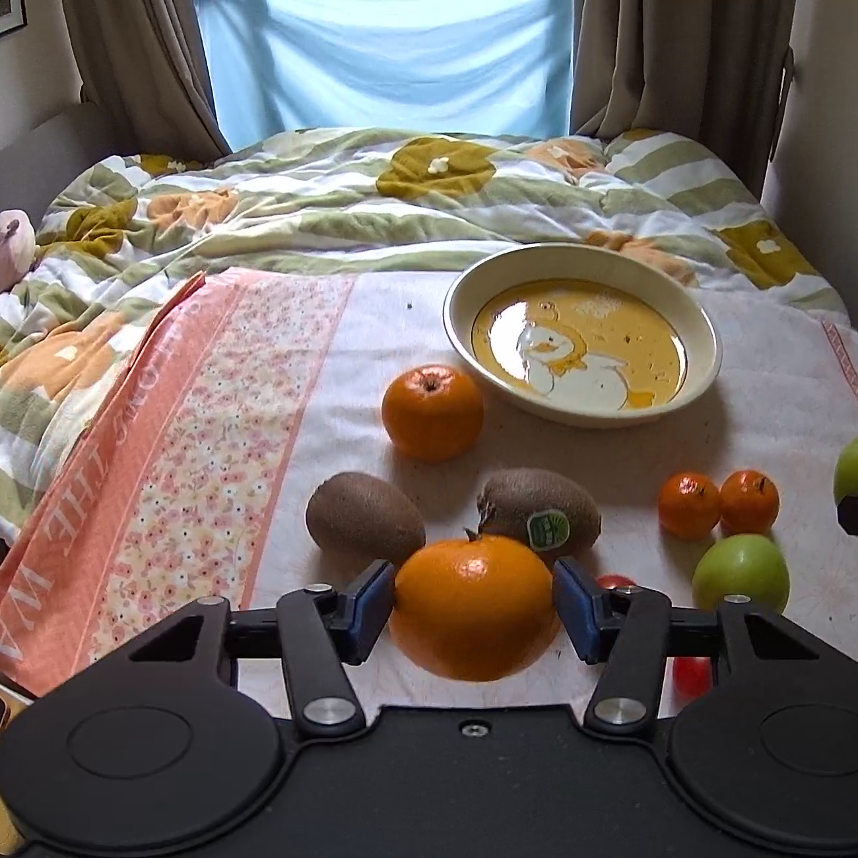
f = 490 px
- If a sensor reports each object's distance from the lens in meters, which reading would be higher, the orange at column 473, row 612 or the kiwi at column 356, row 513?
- the kiwi
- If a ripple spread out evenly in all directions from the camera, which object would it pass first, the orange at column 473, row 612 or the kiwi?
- the orange
